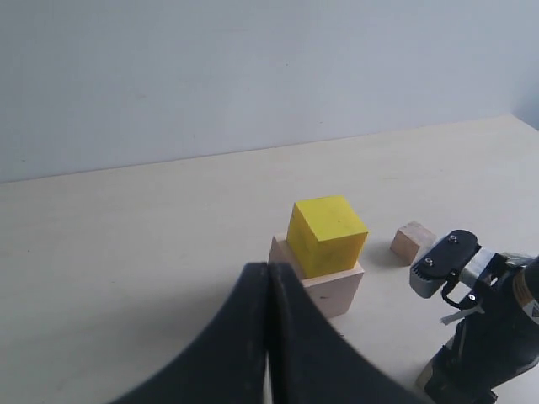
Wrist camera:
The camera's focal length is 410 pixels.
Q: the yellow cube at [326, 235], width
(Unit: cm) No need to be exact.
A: 9 cm
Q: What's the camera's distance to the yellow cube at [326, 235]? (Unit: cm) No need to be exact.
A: 42 cm
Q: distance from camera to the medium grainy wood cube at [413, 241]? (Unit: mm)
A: 574 mm
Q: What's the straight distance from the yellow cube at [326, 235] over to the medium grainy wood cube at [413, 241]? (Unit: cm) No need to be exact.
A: 21 cm
